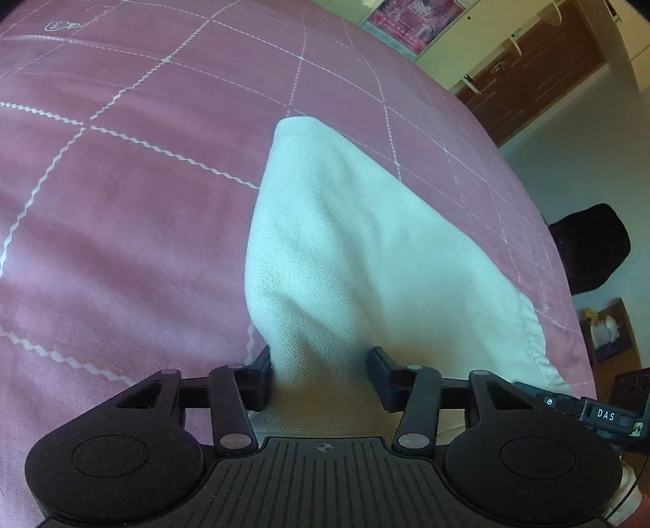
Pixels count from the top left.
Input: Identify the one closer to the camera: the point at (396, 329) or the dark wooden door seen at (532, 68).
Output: the point at (396, 329)
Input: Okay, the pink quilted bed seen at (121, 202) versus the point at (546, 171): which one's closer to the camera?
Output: the pink quilted bed seen at (121, 202)
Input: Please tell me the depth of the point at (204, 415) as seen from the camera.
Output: around 118 mm
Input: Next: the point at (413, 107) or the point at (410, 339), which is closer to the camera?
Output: the point at (410, 339)
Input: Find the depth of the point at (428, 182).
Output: around 395 mm
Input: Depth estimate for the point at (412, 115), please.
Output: around 485 mm
